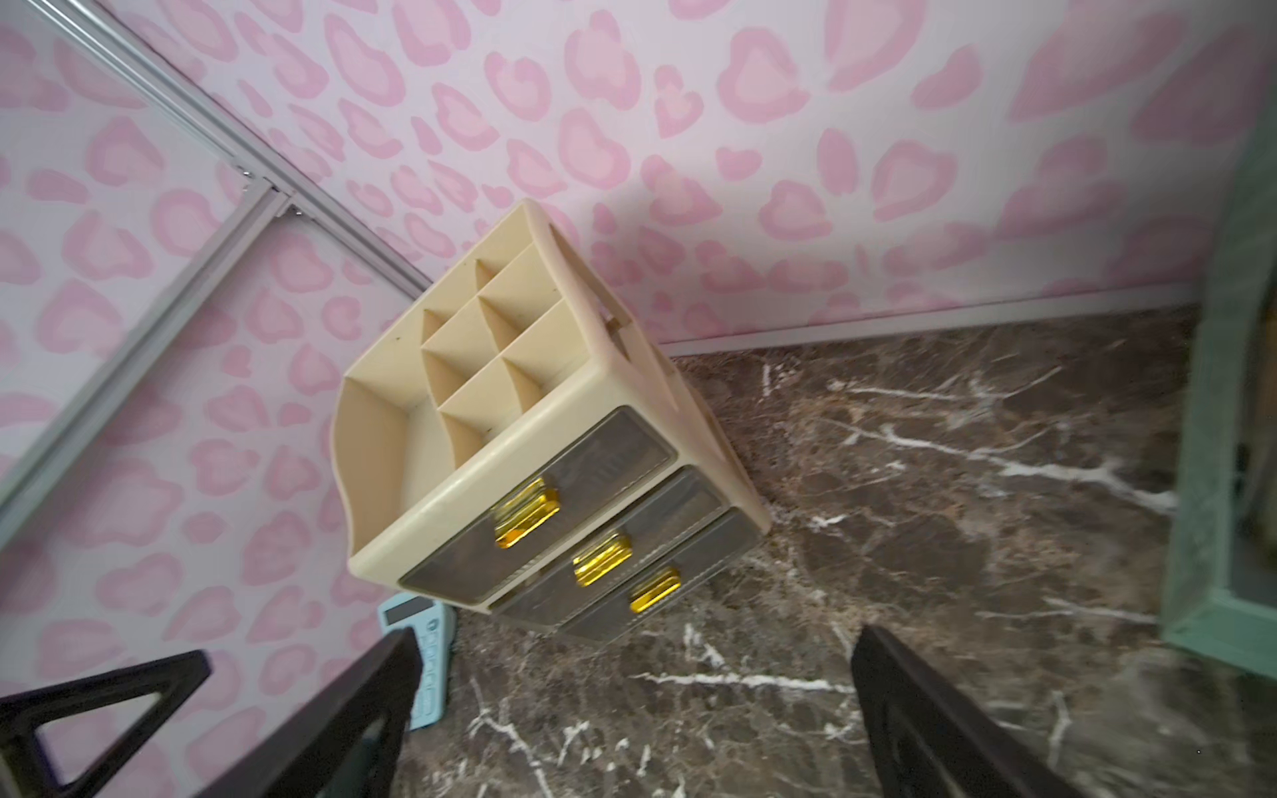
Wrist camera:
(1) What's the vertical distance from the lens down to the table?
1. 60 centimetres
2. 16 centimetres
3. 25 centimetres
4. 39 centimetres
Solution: 4.
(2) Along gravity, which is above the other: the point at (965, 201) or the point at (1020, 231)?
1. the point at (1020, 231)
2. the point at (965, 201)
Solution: 2.
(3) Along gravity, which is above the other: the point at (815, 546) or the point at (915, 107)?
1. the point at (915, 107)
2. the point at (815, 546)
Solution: 1.
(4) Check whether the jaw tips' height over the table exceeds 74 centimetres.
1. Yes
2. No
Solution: 2.
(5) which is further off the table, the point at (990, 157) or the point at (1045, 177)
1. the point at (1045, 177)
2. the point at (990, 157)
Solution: 2.
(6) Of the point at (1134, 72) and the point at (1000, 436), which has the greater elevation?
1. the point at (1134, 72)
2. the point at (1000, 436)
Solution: 1.
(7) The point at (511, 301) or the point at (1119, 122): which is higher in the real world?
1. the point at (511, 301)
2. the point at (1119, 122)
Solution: 1.
